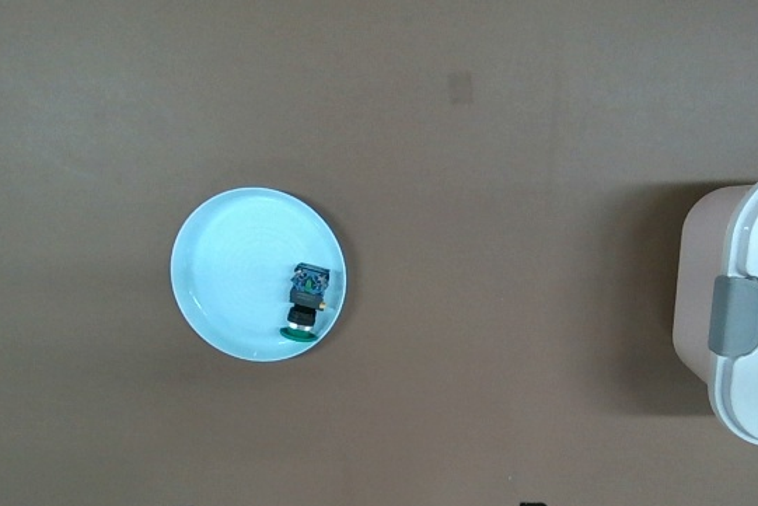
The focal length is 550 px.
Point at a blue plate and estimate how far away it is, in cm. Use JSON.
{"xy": [240, 247], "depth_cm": 57.3}
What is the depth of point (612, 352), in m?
0.591
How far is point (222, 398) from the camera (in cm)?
61.7
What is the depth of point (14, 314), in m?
0.601
